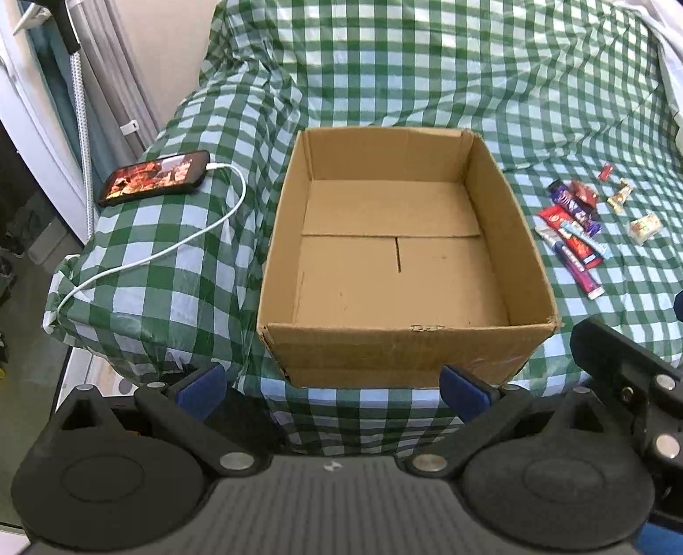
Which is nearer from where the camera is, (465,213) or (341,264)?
(341,264)

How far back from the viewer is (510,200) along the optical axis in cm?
35.6

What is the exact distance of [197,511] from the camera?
0.135 feet

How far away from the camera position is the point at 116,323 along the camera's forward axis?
25.0cm

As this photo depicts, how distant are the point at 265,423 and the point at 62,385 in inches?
33.30

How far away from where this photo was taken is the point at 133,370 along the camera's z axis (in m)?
0.311

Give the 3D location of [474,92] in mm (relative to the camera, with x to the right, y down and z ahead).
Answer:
(279, -389, 568)

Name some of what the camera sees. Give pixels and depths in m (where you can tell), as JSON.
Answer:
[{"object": "phone", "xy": [155, 179], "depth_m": 0.352}, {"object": "pale wrapped snack", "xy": [645, 228]}, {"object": "white cable", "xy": [152, 257]}, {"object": "empty open cardboard box", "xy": [406, 239], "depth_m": 0.454}]

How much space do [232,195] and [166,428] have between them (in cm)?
38.9

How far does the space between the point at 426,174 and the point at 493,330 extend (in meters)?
0.338

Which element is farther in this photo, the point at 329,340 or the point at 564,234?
the point at 564,234

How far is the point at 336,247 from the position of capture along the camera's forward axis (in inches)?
17.70

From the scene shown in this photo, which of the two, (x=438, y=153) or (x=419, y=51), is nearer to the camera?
(x=438, y=153)

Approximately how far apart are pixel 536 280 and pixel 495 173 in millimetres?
175

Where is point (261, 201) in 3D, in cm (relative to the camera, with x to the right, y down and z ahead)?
(-13.5, -12.9, 53.6)

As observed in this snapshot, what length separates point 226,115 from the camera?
0.485 metres

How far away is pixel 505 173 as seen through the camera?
56.8 cm

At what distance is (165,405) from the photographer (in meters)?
0.076
